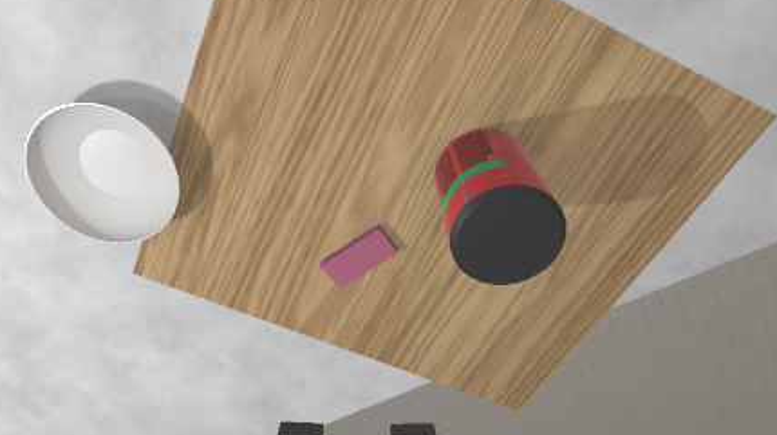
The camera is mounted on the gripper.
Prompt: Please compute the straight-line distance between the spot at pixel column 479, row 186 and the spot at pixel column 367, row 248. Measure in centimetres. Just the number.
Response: 15

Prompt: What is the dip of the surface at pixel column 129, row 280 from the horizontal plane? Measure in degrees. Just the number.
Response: 1

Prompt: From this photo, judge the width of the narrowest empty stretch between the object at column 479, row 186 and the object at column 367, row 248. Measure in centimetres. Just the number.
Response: 6

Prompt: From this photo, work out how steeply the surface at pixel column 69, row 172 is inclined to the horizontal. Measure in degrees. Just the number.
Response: 30

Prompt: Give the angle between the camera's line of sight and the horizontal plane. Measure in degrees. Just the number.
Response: 62

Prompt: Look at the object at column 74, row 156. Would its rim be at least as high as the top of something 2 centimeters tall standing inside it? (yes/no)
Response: yes

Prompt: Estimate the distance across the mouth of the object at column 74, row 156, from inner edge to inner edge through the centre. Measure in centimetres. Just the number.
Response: 11

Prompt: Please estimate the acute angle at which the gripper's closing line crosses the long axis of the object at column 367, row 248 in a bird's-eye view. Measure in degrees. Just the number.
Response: 37

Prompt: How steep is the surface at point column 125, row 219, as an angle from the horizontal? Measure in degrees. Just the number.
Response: 37

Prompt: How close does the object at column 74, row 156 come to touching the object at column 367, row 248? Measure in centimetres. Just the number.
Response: 13

